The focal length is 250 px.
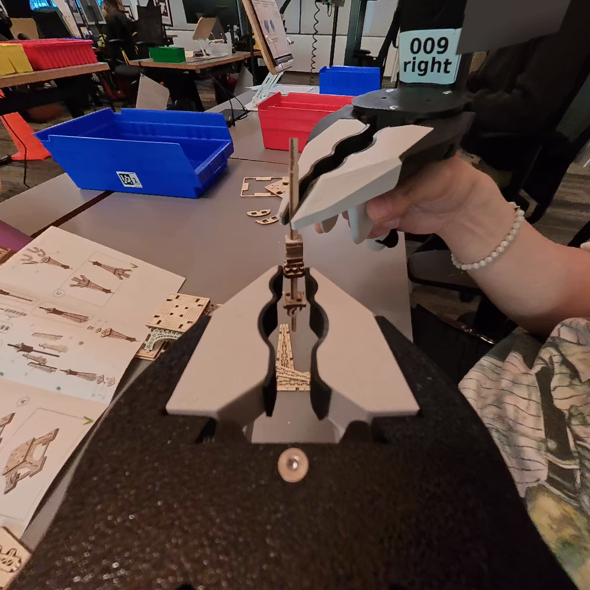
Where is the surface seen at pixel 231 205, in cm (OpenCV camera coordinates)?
(-12.4, -17.5, 48.5)

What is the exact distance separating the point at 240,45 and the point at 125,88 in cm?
170.4

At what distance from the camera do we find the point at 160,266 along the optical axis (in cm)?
35.9

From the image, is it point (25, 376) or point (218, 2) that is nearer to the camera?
point (25, 376)

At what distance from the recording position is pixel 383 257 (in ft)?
1.247

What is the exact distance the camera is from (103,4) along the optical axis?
10.399ft

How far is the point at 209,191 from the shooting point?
1.706ft

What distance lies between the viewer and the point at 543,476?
172mm

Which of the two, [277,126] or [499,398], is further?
[277,126]

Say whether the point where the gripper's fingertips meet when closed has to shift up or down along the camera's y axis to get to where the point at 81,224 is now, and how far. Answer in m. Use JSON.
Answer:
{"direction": "up", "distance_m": 0.109}

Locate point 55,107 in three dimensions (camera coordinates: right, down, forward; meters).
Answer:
(-3.372, -2.636, 3.484)

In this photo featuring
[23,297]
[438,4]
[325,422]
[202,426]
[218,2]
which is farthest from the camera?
[218,2]

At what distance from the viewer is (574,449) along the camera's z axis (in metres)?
0.175

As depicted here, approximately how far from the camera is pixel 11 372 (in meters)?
0.230

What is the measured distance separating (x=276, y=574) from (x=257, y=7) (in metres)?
1.280

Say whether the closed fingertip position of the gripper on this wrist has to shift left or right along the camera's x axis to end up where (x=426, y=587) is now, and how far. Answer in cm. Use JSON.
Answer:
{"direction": "right", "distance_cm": 1.9}

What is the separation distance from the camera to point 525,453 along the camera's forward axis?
19.0 centimetres

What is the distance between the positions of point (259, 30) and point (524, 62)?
0.815m

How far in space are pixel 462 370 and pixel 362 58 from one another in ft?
10.548

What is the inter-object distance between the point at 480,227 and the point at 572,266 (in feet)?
0.396

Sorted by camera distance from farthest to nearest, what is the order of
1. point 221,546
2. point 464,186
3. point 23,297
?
point 23,297, point 464,186, point 221,546

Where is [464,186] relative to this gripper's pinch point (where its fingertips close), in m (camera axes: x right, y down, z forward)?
(0.127, -0.067, 0.033)

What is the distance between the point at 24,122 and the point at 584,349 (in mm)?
4010

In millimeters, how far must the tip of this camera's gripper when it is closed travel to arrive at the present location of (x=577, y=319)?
269

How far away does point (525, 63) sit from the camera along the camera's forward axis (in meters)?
0.710

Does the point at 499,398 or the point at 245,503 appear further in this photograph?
the point at 499,398

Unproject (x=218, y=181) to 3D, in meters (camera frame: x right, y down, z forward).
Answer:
(-0.174, -0.257, 0.559)
